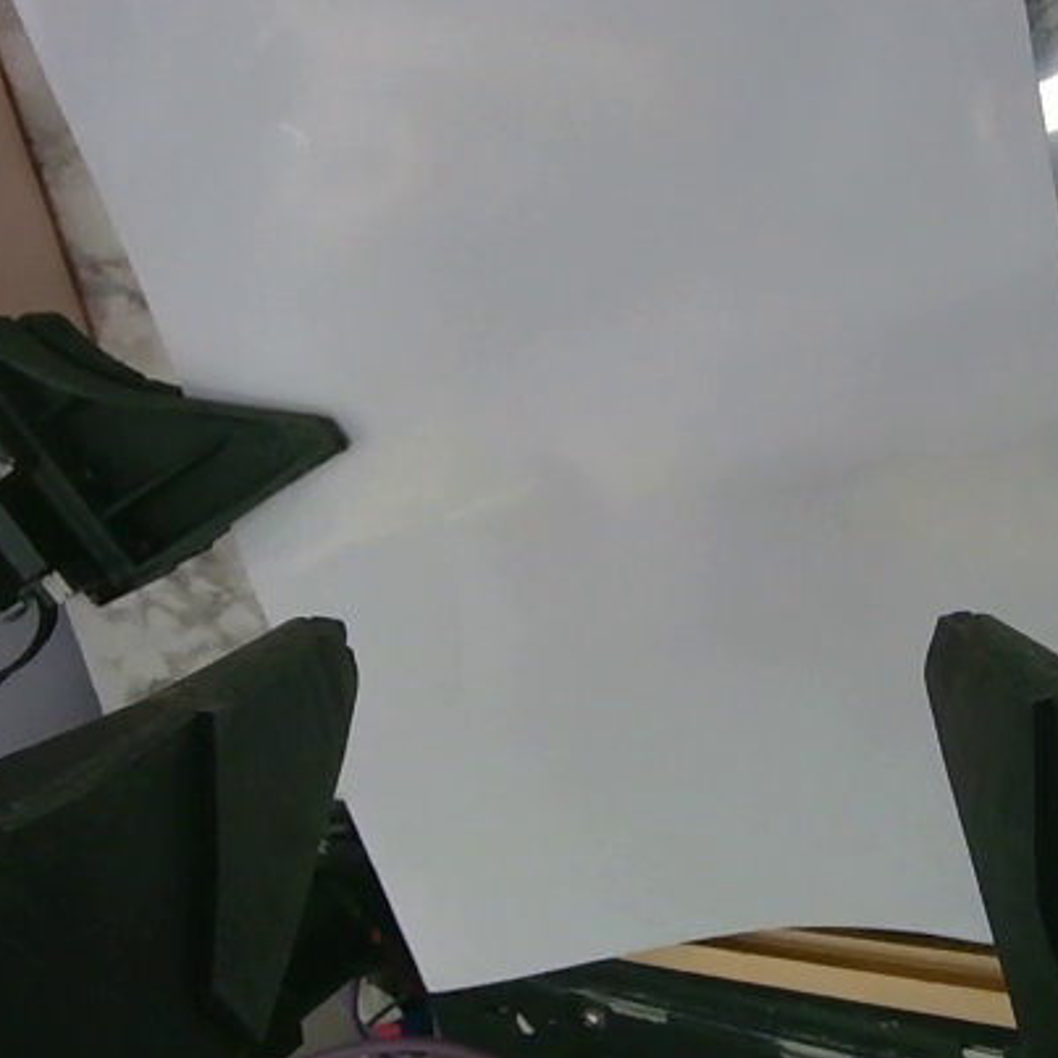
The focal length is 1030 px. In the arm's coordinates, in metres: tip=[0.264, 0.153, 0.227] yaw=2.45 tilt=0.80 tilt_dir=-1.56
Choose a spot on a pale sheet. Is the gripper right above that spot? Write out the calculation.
Pale sheet: pixel (626, 190)
Where the gripper would land: (1037, 398)
Gap right in the picture ≈ -0.132 m
Gap up in the picture ≈ 0.064 m
Picture right, in the arm's axes = (cos(yaw), sin(yaw)) = (cos(2.45), sin(2.45)) = (-0.770, 0.638)
Picture up, in the arm's axes = (-sin(yaw), cos(yaw)) = (-0.638, -0.770)
Move = gap right × picture right + gap up × picture up = -0.132 × (-0.770, 0.638) + 0.064 × (-0.638, -0.770) = (0.061, -0.133) m
Goal = tip + move = (0.264, 0.153) + (0.061, -0.133) = (0.325, 0.020) m
Length of the move = √(0.061² + (-0.133)²) = 0.146 m
Lined up (within 0.02 m)? 0.146 ≥ 0.02, so no
